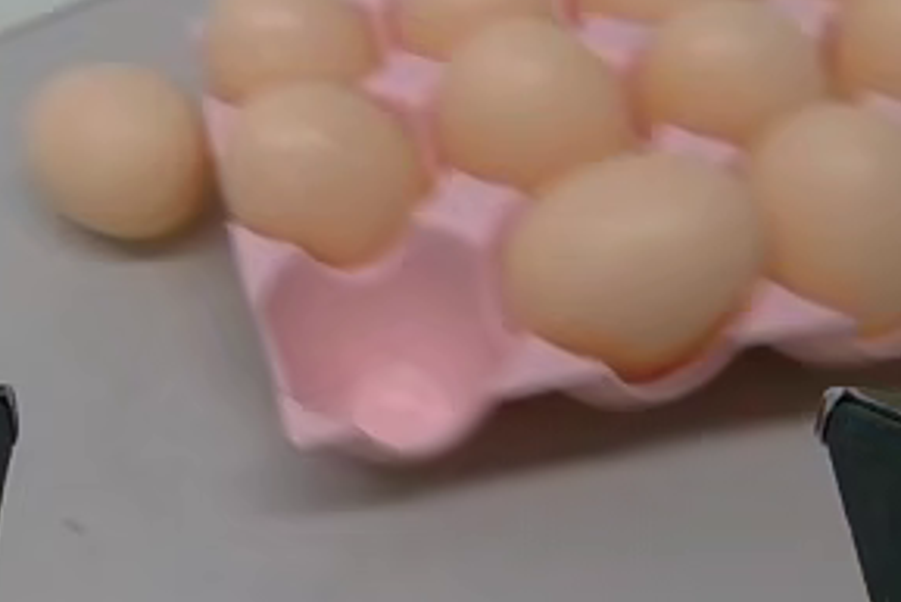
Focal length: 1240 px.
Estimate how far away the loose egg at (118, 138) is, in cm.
27.6
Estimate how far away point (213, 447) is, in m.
0.24
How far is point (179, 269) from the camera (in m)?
0.28
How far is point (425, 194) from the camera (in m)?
0.25
